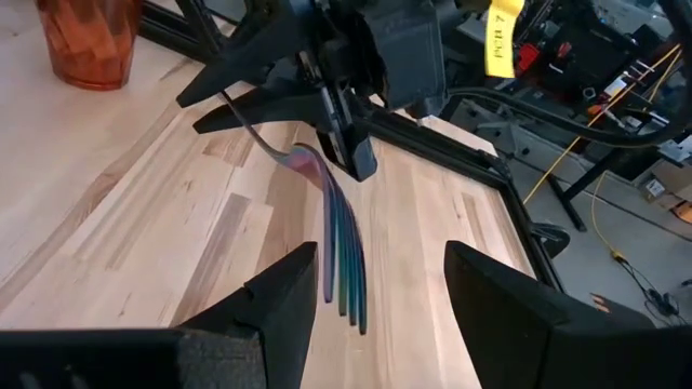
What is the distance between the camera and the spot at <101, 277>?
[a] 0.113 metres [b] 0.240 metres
b
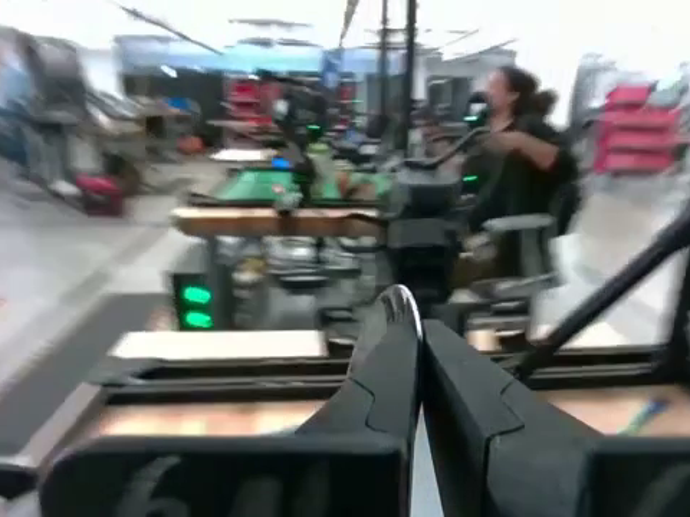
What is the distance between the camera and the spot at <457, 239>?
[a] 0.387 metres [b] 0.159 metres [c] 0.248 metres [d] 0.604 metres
a
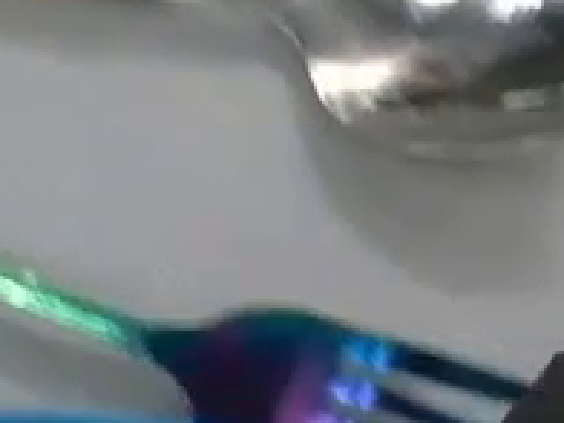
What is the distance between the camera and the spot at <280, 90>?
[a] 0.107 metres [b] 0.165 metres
b
